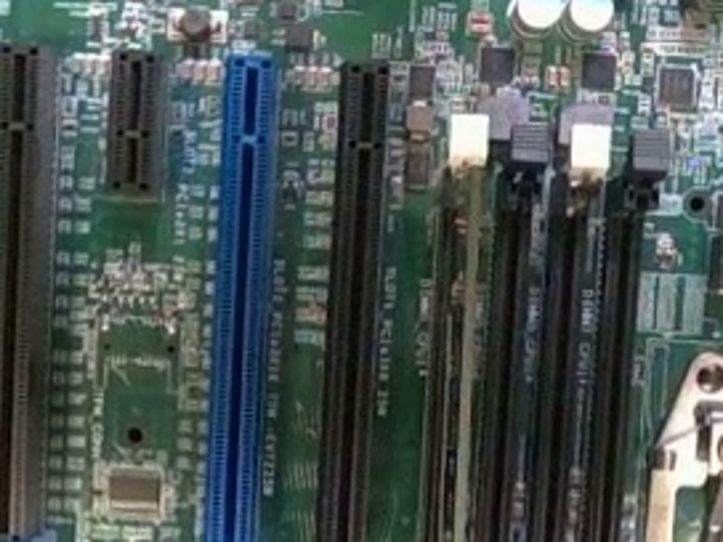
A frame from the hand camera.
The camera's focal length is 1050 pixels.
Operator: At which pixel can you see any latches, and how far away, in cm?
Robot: [471, 131], 17.7 cm
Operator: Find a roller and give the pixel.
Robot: Not found.
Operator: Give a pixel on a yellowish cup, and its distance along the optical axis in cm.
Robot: Not found.
